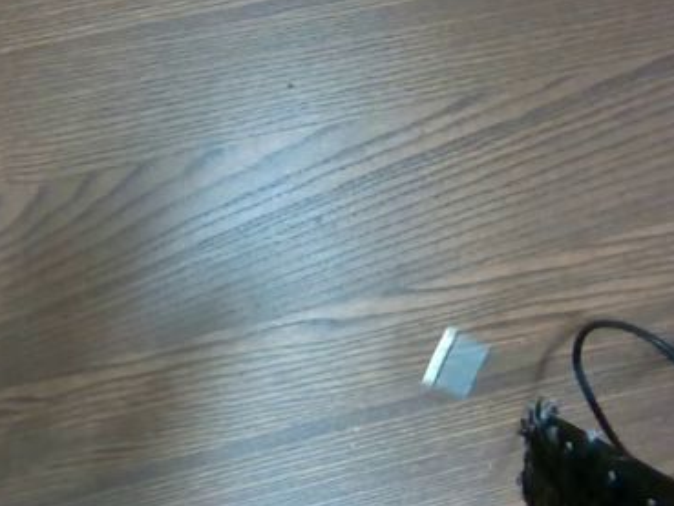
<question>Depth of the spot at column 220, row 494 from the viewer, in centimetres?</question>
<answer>The camera is 39 centimetres from the spot at column 220, row 494.</answer>
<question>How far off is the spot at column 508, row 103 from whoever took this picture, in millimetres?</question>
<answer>The camera is 439 millimetres from the spot at column 508, row 103.</answer>
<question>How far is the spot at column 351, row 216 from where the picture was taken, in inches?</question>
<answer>I'd say 16 inches.</answer>
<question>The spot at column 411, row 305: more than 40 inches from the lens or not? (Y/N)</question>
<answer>N</answer>
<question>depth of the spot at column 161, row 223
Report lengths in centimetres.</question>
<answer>Roughly 38 centimetres from the viewpoint.</answer>
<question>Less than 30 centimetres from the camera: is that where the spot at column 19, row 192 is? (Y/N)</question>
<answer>N</answer>
